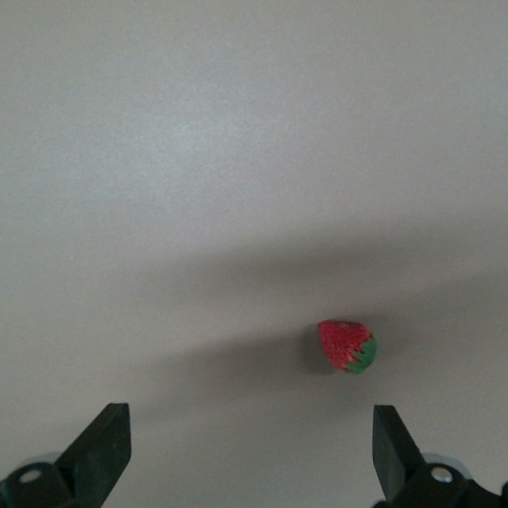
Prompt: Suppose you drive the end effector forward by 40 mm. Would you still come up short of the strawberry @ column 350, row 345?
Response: Yes

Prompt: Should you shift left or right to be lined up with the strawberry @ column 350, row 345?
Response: Right

